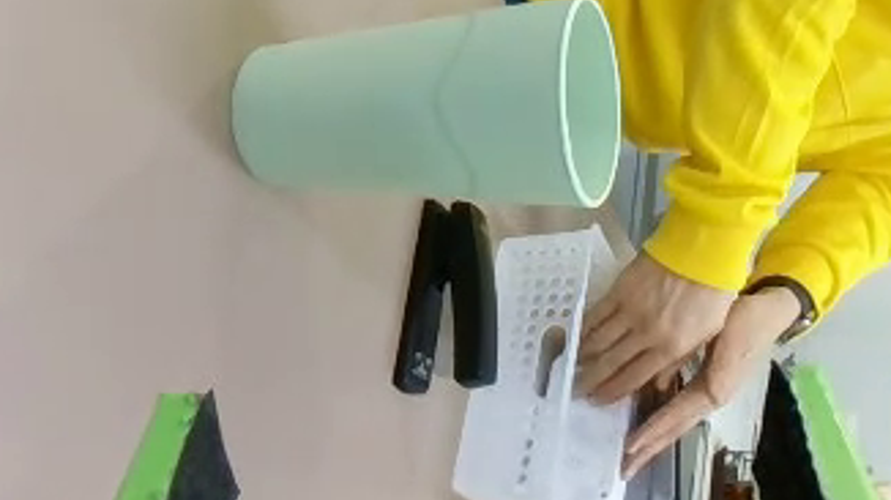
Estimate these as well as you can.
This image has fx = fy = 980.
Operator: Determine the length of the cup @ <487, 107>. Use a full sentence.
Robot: At its longest, the cup @ <487, 107> measures roughly 17.5 cm.
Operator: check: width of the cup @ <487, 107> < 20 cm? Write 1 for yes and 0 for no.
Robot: 1
